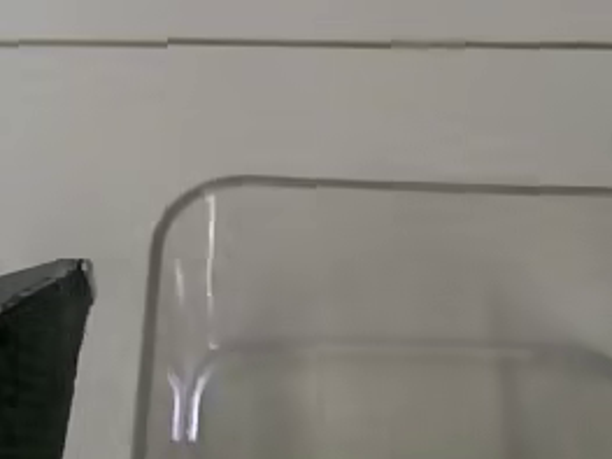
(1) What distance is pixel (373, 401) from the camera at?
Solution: 18.2 cm.
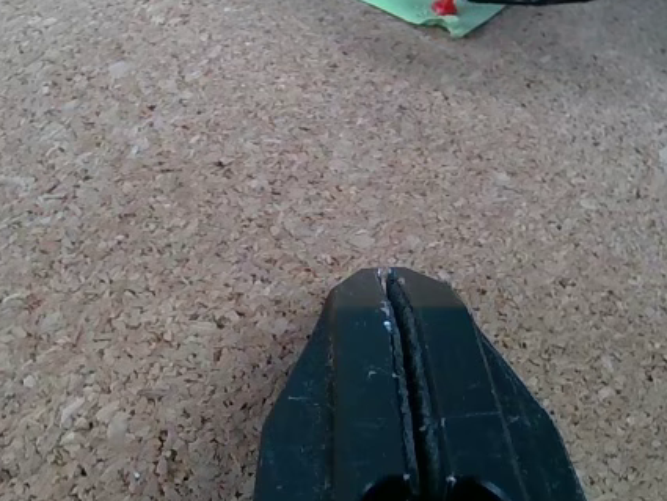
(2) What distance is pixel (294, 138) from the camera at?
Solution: 13.2 cm.
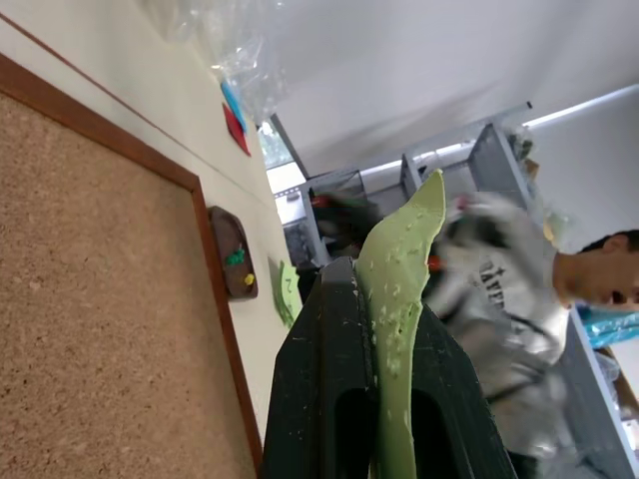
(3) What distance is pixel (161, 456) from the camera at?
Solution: 18.5 cm.
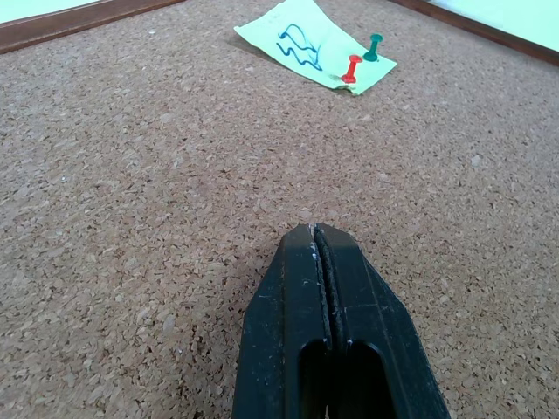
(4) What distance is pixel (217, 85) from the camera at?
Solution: 15.6 cm.
